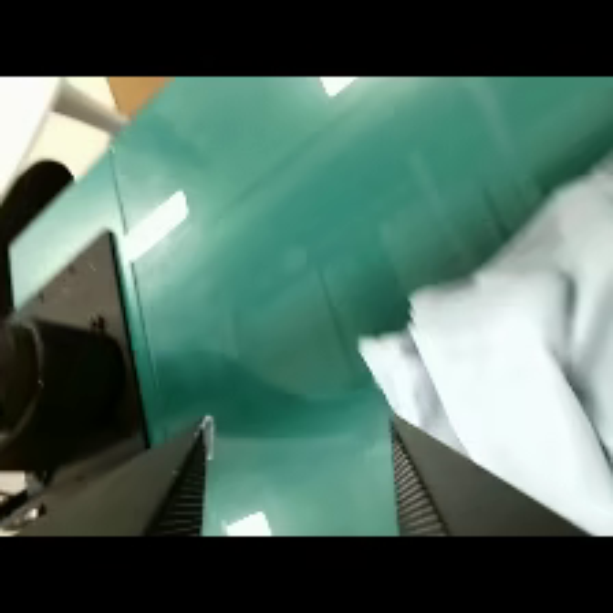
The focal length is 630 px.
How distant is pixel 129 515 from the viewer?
108 mm

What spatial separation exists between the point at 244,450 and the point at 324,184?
179 mm

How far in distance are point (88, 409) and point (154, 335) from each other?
0.077 meters

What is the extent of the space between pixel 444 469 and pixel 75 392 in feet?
1.275

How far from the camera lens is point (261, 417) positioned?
0.405 meters

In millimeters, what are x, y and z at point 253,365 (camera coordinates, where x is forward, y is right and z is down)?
(418, -8, 17)

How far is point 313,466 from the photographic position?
1.212ft

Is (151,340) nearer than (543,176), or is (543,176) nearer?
(543,176)

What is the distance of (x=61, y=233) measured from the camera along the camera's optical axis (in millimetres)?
630

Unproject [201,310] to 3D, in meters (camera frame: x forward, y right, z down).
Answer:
(0.463, -0.048, -0.022)

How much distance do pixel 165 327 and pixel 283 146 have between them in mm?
163

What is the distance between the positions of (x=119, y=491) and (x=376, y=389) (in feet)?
0.809

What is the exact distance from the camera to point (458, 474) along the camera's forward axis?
13.3 centimetres

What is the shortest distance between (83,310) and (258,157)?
22.5 cm

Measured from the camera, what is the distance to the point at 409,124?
364mm

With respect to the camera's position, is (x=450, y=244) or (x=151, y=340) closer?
(x=450, y=244)

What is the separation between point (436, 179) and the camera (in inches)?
13.61

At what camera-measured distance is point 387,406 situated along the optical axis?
0.341 m

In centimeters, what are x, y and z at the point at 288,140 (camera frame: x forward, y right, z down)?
(43.0, 1.6, -13.7)

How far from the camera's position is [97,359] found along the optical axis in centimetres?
50.1

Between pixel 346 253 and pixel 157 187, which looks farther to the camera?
pixel 157 187
